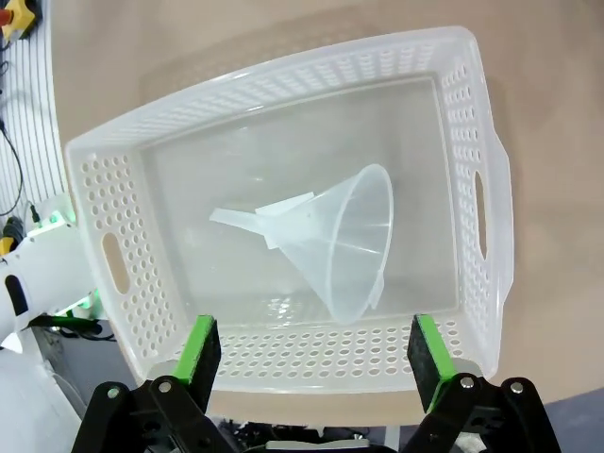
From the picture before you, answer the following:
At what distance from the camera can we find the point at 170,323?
308mm

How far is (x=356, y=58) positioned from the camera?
16.7 centimetres

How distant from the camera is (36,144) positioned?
493 mm

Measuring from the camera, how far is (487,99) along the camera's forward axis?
0.151 m

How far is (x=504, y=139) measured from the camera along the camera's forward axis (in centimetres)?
21.7

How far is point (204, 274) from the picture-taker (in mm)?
304

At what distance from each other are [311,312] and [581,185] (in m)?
0.255

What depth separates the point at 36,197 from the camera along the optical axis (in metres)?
0.526

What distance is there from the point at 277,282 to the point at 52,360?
8.651 ft

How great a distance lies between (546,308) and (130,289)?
1.191 ft

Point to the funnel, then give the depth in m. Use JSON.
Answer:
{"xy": [340, 241], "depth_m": 0.267}

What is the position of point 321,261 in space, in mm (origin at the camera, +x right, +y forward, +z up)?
(14, 276, -24)

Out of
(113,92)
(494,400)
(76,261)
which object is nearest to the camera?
(494,400)

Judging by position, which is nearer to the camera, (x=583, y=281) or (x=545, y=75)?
(x=545, y=75)

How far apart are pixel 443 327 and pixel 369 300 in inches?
2.53

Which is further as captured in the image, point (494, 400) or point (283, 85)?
point (283, 85)

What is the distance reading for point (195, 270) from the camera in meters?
0.305

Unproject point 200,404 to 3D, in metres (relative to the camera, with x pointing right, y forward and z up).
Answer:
(-0.033, 0.098, -0.056)
